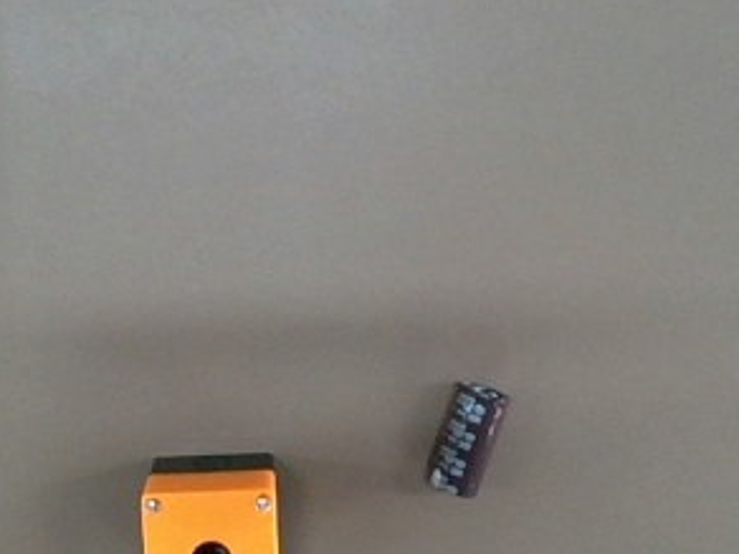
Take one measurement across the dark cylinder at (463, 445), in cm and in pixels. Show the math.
Real size: about 6.4 cm
Opposite edges: (448, 492), (483, 386)
Apparent size = sqrt((483 - 448)^2 + (492 - 386)^2) = 112 px
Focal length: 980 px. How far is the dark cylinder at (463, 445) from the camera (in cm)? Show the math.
Depth = focal length * real size / apparent size = 980 * 6.4 / 112 = 56.0 cm
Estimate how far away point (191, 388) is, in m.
0.573
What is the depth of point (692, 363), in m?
0.577
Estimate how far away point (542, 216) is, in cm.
55.9
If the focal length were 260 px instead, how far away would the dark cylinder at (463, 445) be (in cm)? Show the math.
Depth = focal length * real size / apparent size = 260 * 6.4 / 112 = 14.9 cm
